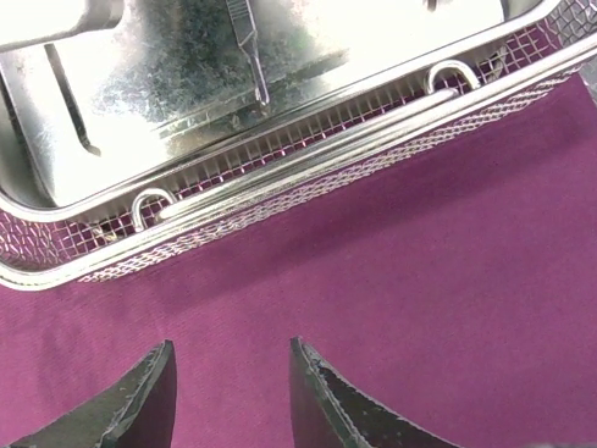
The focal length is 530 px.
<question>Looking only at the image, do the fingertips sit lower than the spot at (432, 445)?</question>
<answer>No.</answer>
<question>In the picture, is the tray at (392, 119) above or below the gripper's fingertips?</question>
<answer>The tray at (392, 119) appears above the gripper's fingertips in the picture.</answer>
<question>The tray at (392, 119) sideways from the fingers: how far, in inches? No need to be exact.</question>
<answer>Estimate: 2 inches right.</answer>
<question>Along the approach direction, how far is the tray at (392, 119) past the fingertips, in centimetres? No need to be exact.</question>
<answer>That'd be 7 centimetres.</answer>
